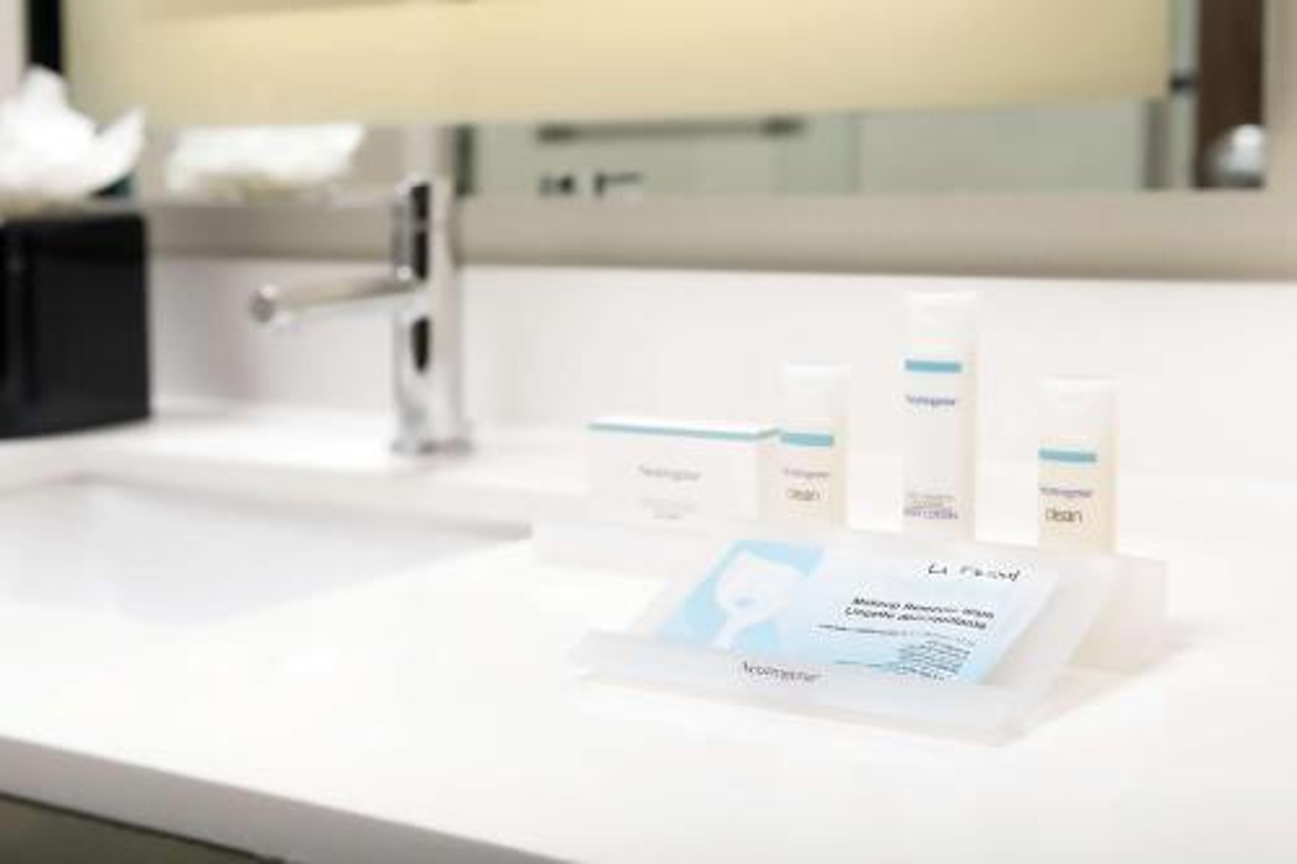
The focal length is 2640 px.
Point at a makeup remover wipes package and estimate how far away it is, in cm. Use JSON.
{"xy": [859, 608], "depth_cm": 90.8}
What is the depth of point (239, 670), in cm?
91.3
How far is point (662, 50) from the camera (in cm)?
129.1
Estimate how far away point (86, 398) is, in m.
1.372
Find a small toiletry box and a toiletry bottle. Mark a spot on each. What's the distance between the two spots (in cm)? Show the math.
Small toiletry box: pixel (675, 470), depth ≈ 107.7 cm
Toiletry bottle: pixel (940, 416), depth ≈ 97.5 cm
Gap in the image plane ≈ 9.9 cm
Depth gap = 107.7 − 97.5 = 10.2 cm
Total distance = √(gap in the image plane² + depth gap²) = √(9.9² + 10.2²) = 14.2 cm
